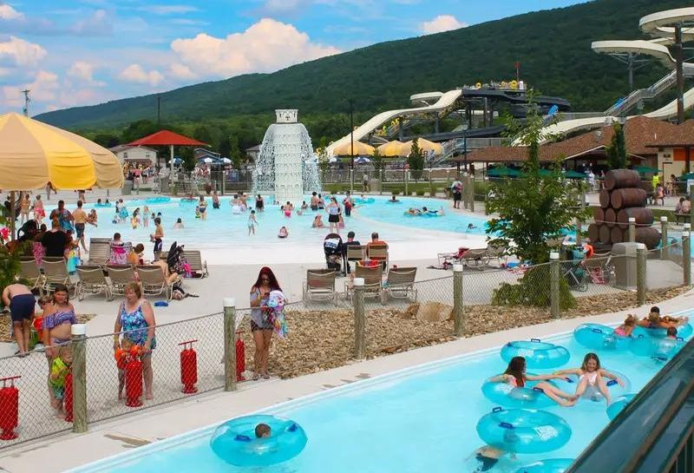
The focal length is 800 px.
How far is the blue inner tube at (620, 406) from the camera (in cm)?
803.1
